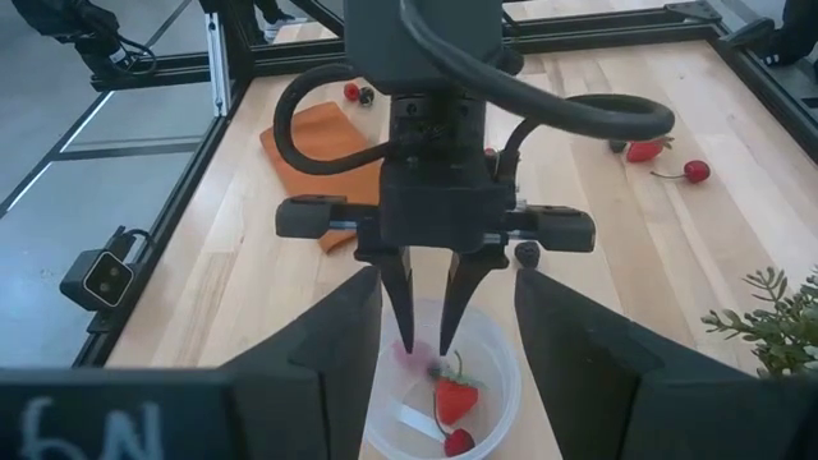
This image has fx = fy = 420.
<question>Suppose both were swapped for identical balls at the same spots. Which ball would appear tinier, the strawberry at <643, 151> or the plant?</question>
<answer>the strawberry</answer>
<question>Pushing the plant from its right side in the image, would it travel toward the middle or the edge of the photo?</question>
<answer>the middle</answer>
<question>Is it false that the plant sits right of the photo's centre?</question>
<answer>no</answer>
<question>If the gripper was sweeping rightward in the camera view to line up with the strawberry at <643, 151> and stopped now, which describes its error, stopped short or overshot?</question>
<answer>stopped short</answer>
